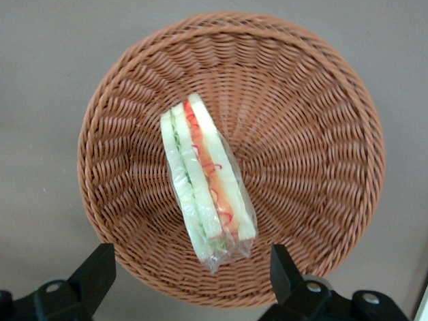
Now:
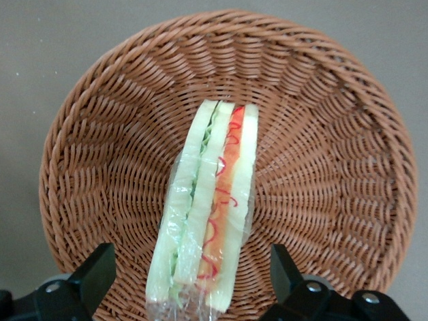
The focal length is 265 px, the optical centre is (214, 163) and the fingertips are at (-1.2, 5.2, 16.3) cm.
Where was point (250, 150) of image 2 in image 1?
[209, 126]
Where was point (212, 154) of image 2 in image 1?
[186, 146]
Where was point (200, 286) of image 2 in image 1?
[226, 231]
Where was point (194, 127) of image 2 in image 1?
[165, 138]
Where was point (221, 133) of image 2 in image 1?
[184, 128]
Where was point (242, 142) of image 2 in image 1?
[200, 124]
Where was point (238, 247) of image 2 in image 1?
[237, 191]
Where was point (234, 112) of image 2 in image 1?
[185, 108]
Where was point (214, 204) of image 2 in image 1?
[207, 177]
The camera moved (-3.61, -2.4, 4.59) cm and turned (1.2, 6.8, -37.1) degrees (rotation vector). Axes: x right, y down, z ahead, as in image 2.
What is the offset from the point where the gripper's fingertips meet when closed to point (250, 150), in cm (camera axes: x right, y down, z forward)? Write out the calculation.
Match in image 1: (209, 126)
Lens distortion: small
Corrected for the turn = (209, 126) rotated by (-1.2, -6.8, 37.1) degrees = (201, 126)
Disparity in x = 201 - 250 = -49 px
Pixels from centre = 201 - 214 = -13 px
Depth = (focal length * move right - pixels from centre * move ahead) / disparity = (265 * (-3.61) - (-13) * 4.59) / (-49) = (-956.65 - (-59.67)) / (-49) = -896.98 / (-49) = 18.3 cm
Right of the camera = (x - centre x) * depth / focal length = (250 - 214) * 18.3 / 265 = 2.5 cm
Down from the camera = (y - centre y) * depth / focal length = (150 - 163) * 18.3 / 265 = -0.9 cm
From the fingertips = (right, down, depth) - fingertips = (2.5, -0.9, 18.3) - (-1.2, 5.2, 16.3) = (3.7, -6.1, 2.0) cm
Between the fingers? no
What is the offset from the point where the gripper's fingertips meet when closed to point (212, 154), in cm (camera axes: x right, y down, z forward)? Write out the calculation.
Match in image 1: (186, 146)
Lens distortion: small
Corrected for the turn = (186, 146) rotated by (-1.2, -6.8, 37.1) degrees = (170, 127)
Disparity in x = 170 - 212 = -42 px
Pixels from centre = 170 - 214 = -44 px
Depth = (focal length * move right - pixels from centre * move ahead) / disparity = (265 * (-3.61) - (-44) * 4.59) / (-42) = (-956.65 - (-201.96)) / (-42) = -754.69 / (-42) = 18.0 cm
Right of the camera = (x - centre x) * depth / focal length = (212 - 214) * 18.0 / 265 = -0.1 cm
Down from the camera = (y - centre y) * depth / focal length = (154 - 163) * 18.0 / 265 = -0.6 cm
From the fingertips = (right, down, depth) - fingertips = (-0.1, -0.6, 18.0) - (-1.2, 5.2, 16.3) = (1.1, -5.8, 1.7) cm
Between the fingers? no
